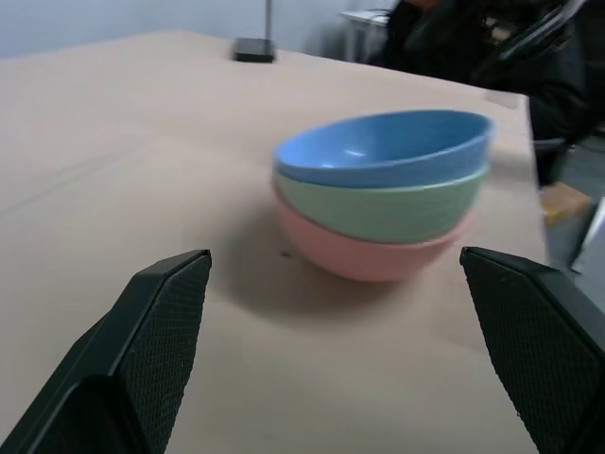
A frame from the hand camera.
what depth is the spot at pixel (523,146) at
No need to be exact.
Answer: 49 centimetres
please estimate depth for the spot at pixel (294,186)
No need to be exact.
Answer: 20 centimetres
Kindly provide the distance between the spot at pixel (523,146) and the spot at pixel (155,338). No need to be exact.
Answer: 55 centimetres
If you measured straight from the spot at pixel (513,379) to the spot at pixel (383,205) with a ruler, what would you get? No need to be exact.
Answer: 11 centimetres
